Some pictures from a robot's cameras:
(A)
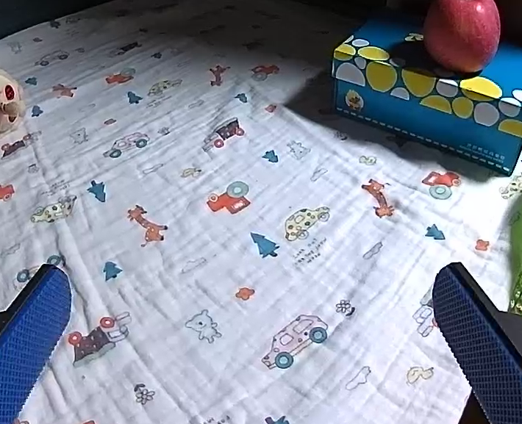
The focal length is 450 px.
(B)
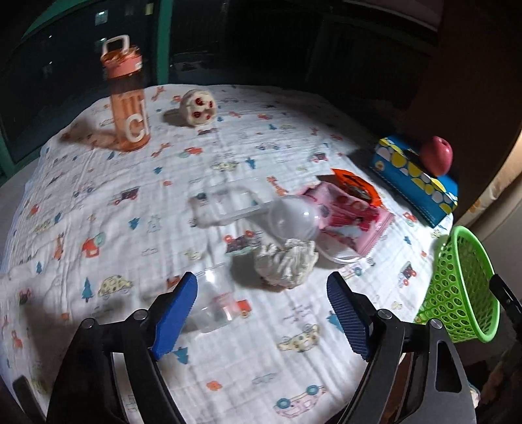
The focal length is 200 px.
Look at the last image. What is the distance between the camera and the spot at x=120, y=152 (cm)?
~32.2 centimetres

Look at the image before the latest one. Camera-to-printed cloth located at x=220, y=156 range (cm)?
~46.1 centimetres

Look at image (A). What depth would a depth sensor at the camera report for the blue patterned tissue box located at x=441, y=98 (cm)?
~41.0 centimetres

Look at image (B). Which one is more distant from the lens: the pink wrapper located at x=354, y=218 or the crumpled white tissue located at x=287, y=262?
The pink wrapper

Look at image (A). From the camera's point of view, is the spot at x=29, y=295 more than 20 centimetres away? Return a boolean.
False

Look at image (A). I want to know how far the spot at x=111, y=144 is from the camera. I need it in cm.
~47.7 centimetres

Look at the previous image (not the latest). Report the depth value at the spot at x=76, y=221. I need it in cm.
~39.6 centimetres

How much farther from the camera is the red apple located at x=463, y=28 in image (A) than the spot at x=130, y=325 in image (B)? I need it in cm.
30.7 centimetres

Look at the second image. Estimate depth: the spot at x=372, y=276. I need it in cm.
~23.9 centimetres

